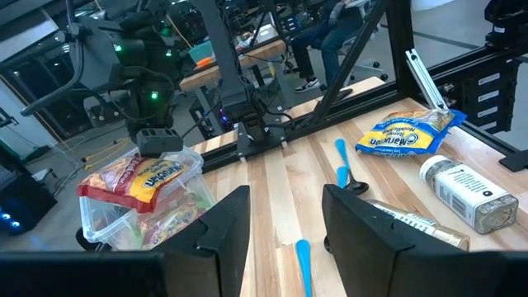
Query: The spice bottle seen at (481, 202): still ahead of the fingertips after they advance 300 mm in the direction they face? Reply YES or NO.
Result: NO
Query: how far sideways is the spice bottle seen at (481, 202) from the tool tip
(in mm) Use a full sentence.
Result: The side-to-side move that centers the gripper on the spice bottle seen at (481, 202) is 233 mm to the right.
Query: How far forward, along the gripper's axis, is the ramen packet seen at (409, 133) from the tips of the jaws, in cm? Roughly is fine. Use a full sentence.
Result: Along the tool axis, the ramen packet seen at (409, 133) sits beyond the tool tip by 33 cm.
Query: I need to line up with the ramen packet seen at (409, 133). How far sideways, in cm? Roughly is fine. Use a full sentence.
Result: Lining my fingers up with the ramen packet seen at (409, 133) takes a sideways move of 23 cm to the right.
